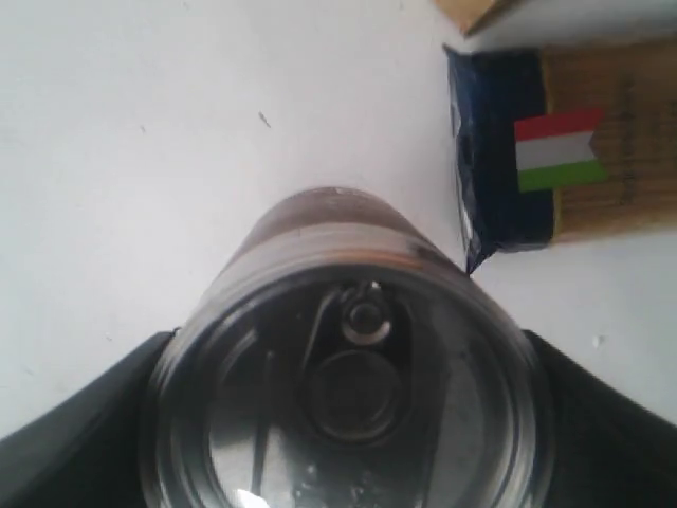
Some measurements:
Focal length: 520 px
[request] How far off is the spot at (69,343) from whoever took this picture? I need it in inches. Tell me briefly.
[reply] The spot at (69,343) appears at a camera distance of 10.4 inches.
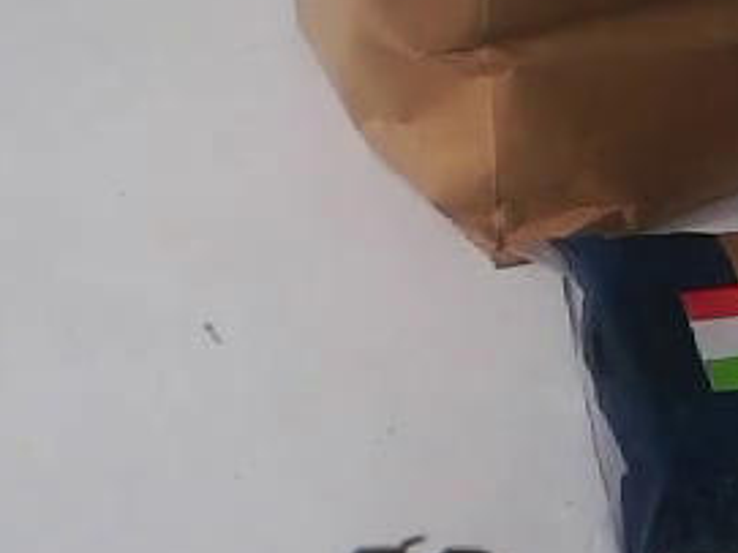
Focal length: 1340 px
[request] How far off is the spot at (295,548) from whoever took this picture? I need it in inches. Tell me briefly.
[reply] The spot at (295,548) appears at a camera distance of 11.1 inches.
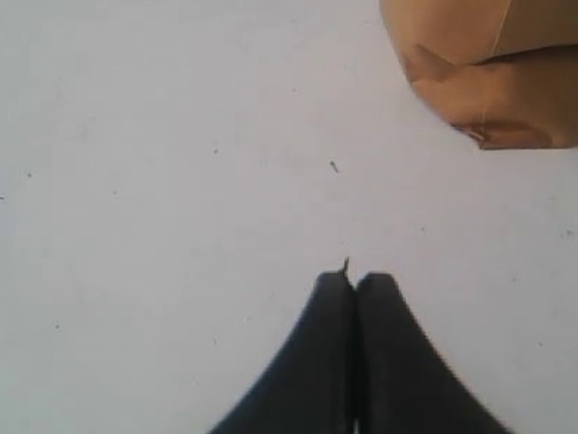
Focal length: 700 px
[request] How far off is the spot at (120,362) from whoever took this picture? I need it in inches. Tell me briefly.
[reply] The spot at (120,362) appears at a camera distance of 10.5 inches.
